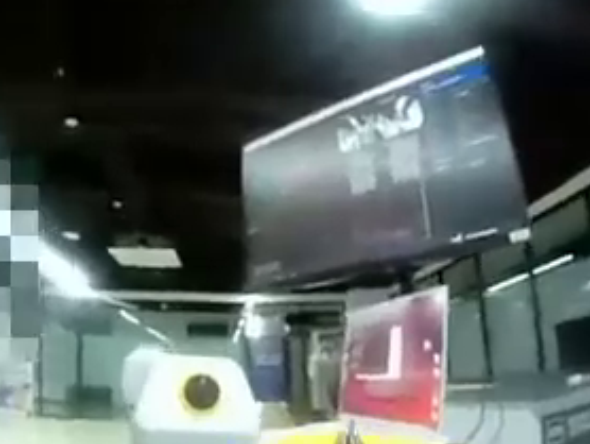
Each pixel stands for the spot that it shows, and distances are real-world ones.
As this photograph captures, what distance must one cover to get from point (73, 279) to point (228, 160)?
2984 millimetres

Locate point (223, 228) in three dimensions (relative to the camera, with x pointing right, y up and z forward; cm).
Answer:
(-69.6, -6.4, 436.0)

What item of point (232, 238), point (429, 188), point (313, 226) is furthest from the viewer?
point (232, 238)

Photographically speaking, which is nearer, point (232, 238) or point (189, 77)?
point (189, 77)

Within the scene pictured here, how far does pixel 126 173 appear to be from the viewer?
345.7 centimetres

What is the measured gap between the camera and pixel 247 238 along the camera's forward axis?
99.7 centimetres

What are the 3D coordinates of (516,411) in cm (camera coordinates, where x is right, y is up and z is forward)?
(109.3, -96.5, 192.3)

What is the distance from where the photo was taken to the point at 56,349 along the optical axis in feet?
15.339

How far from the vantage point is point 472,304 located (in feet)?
16.134

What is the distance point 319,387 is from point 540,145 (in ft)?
11.192

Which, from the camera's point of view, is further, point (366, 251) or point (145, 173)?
point (145, 173)

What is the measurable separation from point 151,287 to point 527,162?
4226 mm

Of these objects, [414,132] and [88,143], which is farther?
[88,143]

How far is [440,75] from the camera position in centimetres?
73.9

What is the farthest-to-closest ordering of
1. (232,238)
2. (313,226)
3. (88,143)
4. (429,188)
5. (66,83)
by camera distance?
(232,238) → (88,143) → (66,83) → (313,226) → (429,188)

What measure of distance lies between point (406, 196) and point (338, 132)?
0.211m

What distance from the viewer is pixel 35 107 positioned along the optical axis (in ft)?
8.641

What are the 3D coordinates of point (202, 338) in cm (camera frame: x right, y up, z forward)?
(-107.8, -133.3, 498.4)

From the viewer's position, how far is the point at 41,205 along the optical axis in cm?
397.6

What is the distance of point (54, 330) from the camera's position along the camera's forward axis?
473.1 cm

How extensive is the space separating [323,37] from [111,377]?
14.308 feet

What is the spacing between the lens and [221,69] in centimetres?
242.5

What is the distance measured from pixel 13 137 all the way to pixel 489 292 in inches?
193.65
